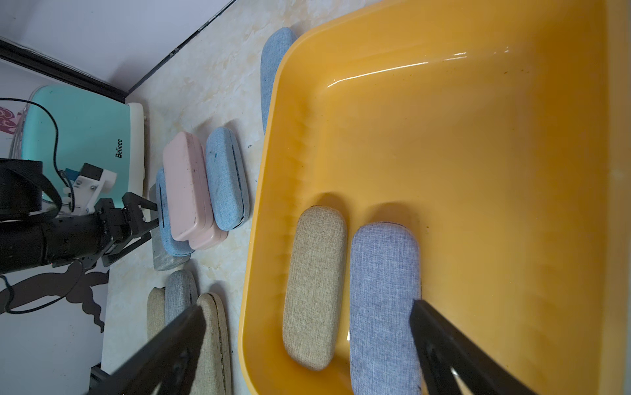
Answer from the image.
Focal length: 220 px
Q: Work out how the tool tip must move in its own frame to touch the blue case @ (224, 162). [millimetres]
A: Left: 134 mm, down: 27 mm, forward: 263 mm
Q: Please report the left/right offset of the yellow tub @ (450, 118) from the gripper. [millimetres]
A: Right: 137 mm
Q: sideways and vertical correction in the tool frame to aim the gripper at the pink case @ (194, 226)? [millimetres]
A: Left: 170 mm, down: 99 mm
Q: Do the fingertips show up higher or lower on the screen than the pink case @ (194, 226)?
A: Lower
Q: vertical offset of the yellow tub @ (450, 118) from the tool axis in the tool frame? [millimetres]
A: Up: 51 mm
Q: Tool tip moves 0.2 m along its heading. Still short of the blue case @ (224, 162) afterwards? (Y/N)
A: Y
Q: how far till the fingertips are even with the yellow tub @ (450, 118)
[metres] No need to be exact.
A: 0.16 m
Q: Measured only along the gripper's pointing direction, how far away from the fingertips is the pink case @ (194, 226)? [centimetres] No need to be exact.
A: 20 cm
